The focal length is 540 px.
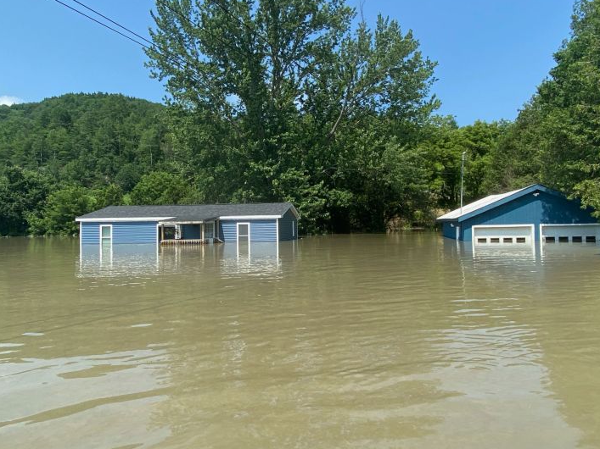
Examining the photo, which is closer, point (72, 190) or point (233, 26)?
point (233, 26)

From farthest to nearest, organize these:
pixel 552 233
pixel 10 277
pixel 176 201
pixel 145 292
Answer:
pixel 176 201
pixel 552 233
pixel 10 277
pixel 145 292

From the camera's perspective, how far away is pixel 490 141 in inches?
2452

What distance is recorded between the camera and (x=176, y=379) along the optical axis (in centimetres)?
565

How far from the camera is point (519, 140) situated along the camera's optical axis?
4312 cm

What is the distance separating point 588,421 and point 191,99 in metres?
37.6

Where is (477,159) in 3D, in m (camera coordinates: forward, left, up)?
(60.30, -19.83, 7.29)

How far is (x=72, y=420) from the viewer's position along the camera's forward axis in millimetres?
4624

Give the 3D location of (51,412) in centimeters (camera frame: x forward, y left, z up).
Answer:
(482, 217, -164)

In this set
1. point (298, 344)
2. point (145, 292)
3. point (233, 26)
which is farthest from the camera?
point (233, 26)

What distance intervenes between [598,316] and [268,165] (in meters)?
31.4

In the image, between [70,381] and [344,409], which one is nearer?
[344,409]

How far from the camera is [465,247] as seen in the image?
81.1 ft

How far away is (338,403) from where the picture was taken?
4855 mm

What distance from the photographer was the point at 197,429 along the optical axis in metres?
4.35

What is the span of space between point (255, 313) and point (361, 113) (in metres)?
35.2

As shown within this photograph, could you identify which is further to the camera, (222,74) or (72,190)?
(72,190)

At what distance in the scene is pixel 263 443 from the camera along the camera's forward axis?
13.3 feet

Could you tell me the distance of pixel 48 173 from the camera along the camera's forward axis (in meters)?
66.0

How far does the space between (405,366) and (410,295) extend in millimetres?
5172

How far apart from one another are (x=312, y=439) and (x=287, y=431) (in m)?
0.25

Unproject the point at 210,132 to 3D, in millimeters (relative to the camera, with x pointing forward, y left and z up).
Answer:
(39931, 6535, 6793)

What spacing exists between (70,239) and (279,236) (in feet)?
76.5
